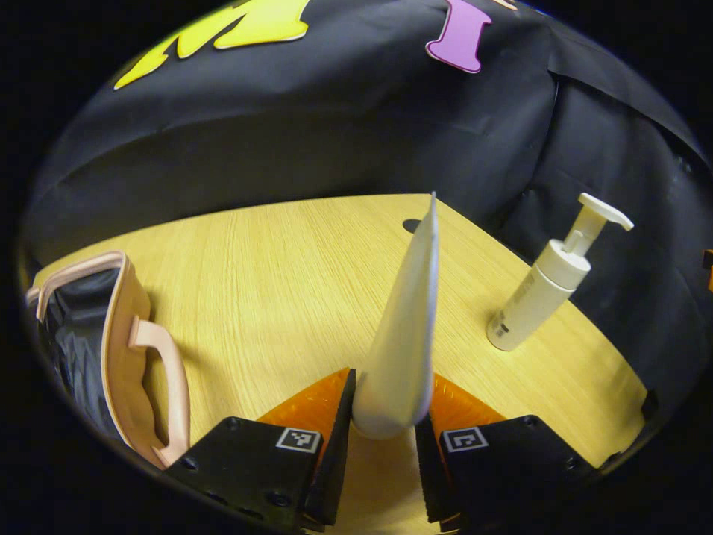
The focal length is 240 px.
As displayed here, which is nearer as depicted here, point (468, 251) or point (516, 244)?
point (468, 251)

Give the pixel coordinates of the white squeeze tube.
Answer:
(405,334)

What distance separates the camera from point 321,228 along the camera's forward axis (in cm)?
33.0

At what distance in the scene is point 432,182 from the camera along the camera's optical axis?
1.436 feet

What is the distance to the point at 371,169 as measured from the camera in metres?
0.379

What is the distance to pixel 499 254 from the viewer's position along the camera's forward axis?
334mm

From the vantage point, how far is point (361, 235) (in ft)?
1.068

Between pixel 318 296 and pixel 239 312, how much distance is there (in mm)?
83

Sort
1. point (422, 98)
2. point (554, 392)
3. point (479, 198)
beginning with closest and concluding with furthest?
point (554, 392), point (422, 98), point (479, 198)

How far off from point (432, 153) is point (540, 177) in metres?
0.363

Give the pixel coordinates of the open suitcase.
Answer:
(101, 334)

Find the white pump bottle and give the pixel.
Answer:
(553, 278)

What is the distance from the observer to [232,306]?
0.695 ft

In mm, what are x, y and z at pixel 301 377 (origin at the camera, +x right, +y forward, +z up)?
(-45, 163, -96)

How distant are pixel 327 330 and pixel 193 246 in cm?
24.0

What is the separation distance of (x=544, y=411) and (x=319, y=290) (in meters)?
0.274

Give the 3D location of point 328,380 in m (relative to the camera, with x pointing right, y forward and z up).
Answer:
(-0.018, 0.122, -0.073)

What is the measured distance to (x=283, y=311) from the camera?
0.215 meters

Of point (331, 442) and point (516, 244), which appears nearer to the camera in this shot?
point (331, 442)

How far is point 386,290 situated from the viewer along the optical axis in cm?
24.8
